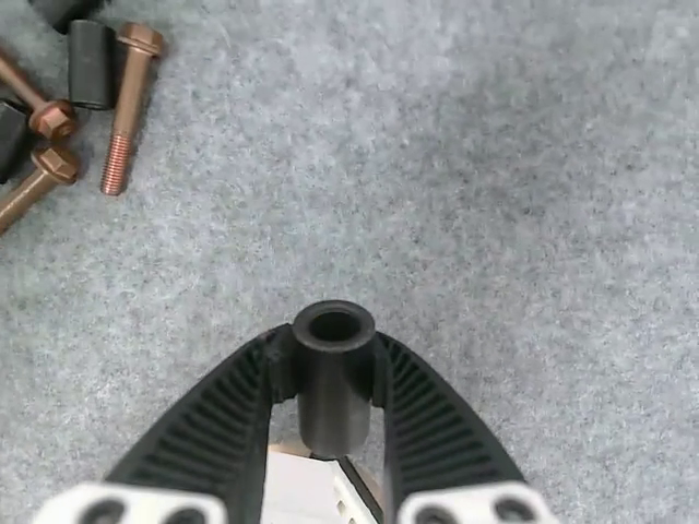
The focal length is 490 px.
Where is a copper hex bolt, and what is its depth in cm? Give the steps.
Position in the image: (146, 43)
Endpoints: (101, 178), (145, 26)
Size in pixels = √((145 − 101)² + (178 − 26)²) = 158 px
Physical size ≈ 6.9 cm
Distance from the camera = focal length × physical size / size in pixels = 490 × 6.9 / 158 = 21.4 cm
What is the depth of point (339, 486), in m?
0.249
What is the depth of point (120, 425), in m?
0.247
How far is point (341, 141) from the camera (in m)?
0.236
